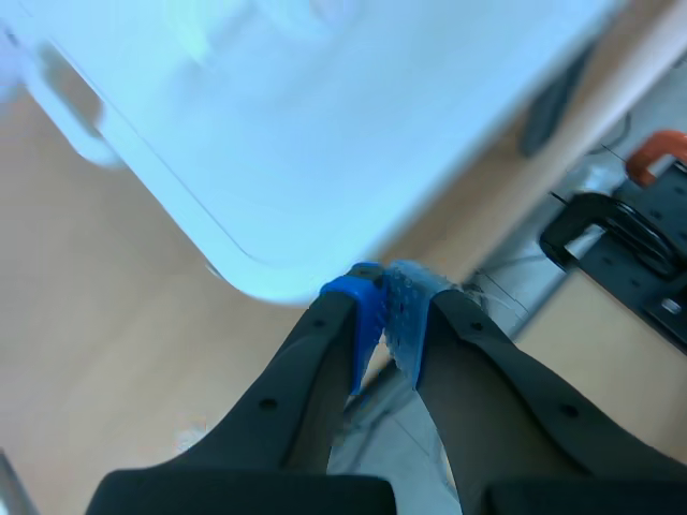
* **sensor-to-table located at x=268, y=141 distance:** 11 inches.
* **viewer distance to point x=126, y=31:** 12 inches.
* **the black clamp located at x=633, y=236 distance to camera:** 15 inches.
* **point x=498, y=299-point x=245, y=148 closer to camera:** Point x=245, y=148.
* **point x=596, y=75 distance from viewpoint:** 17 inches.
